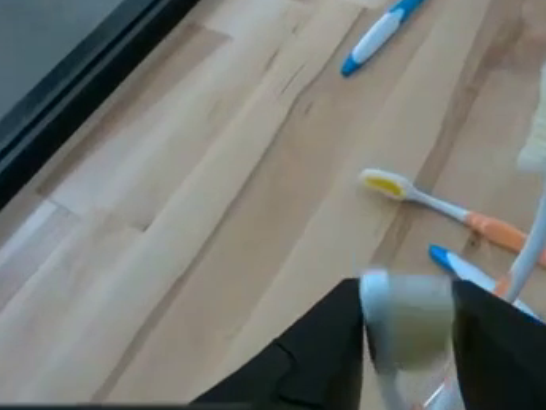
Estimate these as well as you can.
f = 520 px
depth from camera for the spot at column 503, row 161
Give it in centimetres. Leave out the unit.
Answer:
29.8
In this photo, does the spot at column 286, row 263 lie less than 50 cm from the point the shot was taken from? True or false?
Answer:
True.
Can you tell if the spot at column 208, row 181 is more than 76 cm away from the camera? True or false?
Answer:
False.
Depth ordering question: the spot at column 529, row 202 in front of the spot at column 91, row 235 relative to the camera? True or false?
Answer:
True.
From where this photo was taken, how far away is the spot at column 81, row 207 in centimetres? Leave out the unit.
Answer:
34.7
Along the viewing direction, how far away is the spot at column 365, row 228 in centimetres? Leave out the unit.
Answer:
29.6
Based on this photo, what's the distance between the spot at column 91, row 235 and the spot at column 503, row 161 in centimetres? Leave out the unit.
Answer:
25.6
